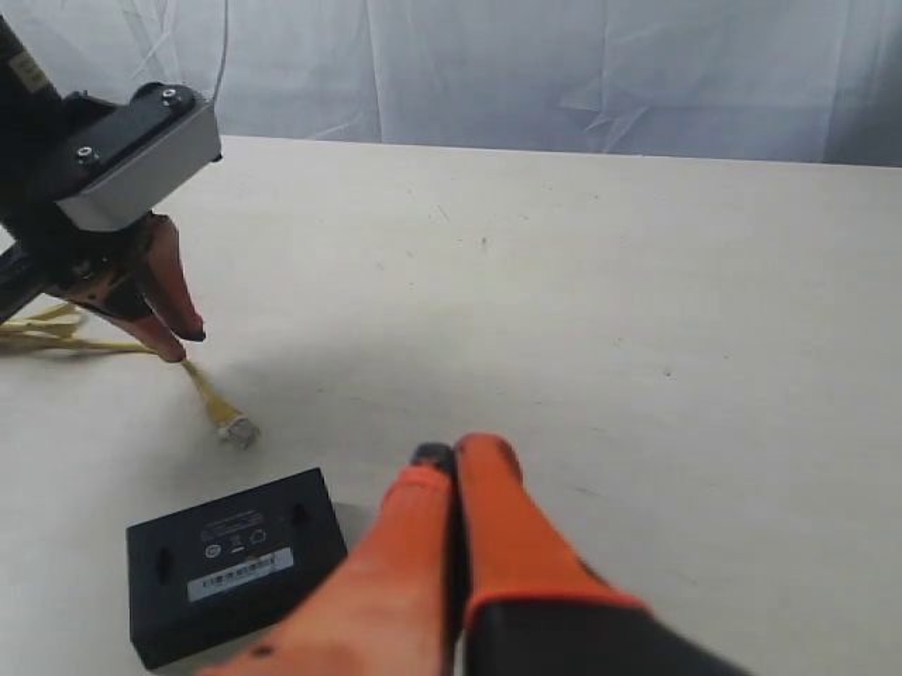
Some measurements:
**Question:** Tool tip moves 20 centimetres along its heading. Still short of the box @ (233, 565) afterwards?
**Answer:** No.

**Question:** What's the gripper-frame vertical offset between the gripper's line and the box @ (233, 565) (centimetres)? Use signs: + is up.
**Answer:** -12.0

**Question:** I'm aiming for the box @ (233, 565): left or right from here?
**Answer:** left

